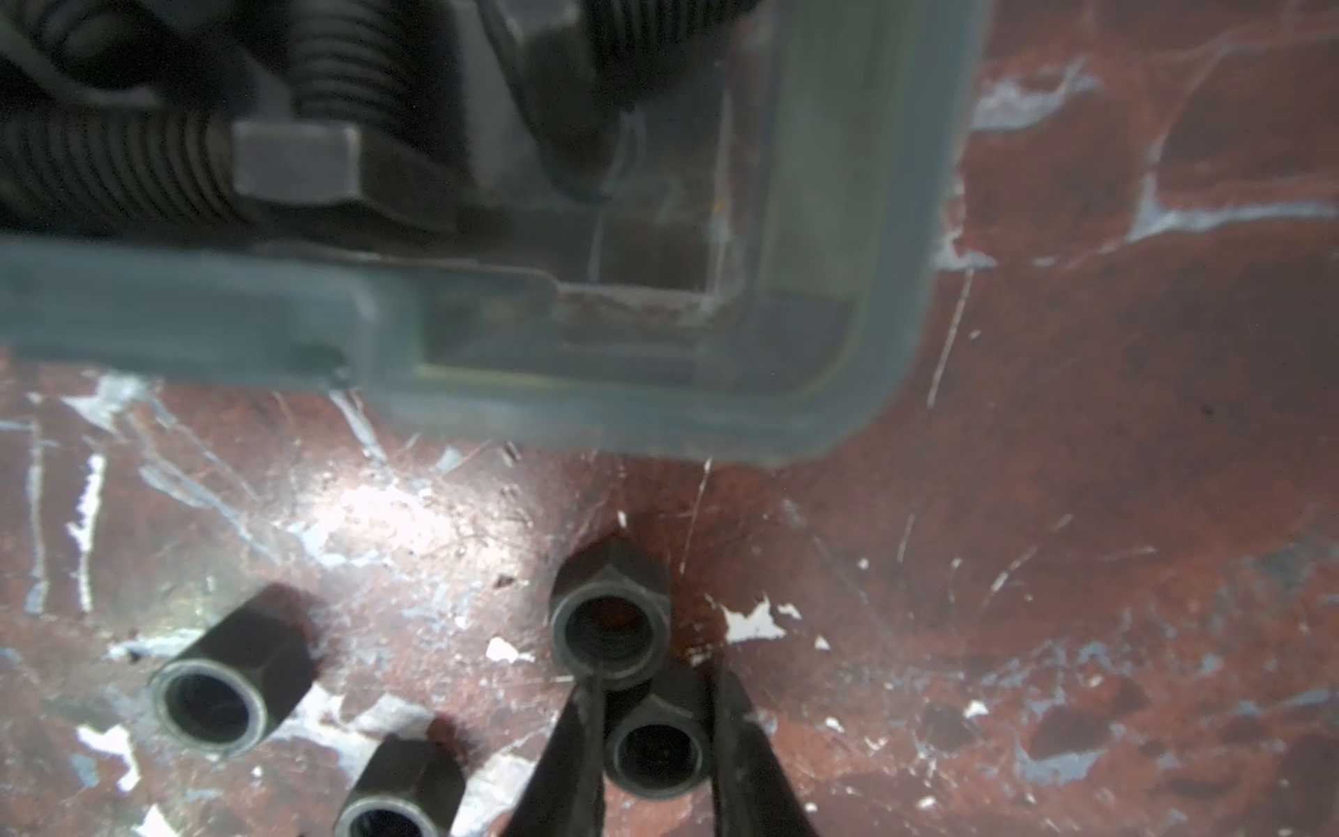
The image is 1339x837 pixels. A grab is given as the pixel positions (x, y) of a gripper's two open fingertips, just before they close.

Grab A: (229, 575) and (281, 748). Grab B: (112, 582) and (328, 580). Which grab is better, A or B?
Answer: A

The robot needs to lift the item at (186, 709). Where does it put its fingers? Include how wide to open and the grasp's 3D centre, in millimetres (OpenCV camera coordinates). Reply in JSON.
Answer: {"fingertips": [[136, 672], [365, 658]], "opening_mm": 46, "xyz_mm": [-78, 45, 92]}

